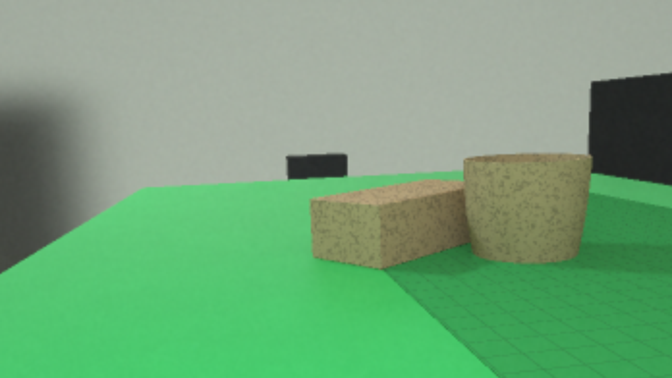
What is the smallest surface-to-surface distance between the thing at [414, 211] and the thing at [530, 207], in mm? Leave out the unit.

8

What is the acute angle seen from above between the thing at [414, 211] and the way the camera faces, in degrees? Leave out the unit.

45

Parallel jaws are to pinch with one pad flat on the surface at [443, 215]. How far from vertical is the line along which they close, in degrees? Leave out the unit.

90

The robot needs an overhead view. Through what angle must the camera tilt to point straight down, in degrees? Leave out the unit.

84

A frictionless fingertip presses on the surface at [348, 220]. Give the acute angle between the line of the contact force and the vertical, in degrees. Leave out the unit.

90

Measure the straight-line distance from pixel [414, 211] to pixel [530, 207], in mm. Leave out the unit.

89

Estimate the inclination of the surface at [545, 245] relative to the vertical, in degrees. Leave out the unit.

9

